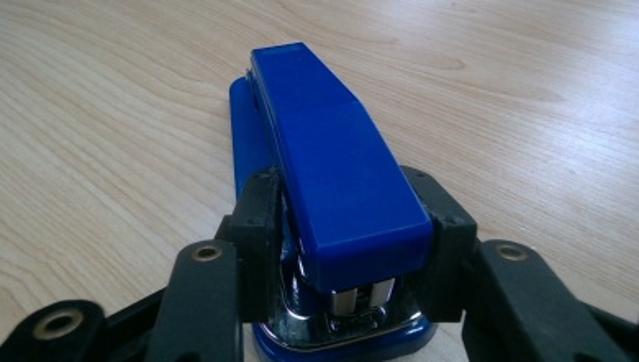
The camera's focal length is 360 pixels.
In this image, the depth of the spot at (626, 148) is roughly 16 cm.
Of the two, the spot at (349, 9) and the spot at (603, 72), the farther is the spot at (349, 9).
Taking depth into account, the spot at (349, 9) and the spot at (248, 43) are 8 cm apart.
Seen from the camera, the spot at (425, 359) lies at a depth of 10 cm.
Straight-line distance, the spot at (7, 228) to the spot at (603, 72): 29 cm.
